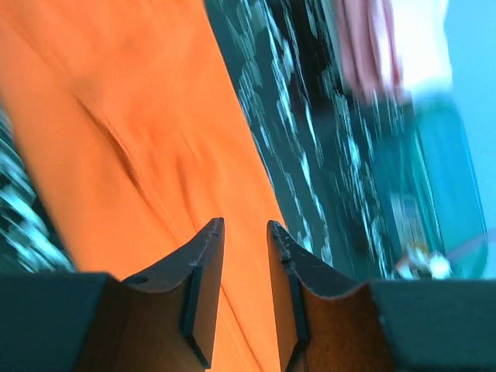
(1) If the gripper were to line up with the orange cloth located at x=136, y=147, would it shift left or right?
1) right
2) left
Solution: 2)
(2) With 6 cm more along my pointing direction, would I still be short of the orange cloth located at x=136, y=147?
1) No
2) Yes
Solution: 2)
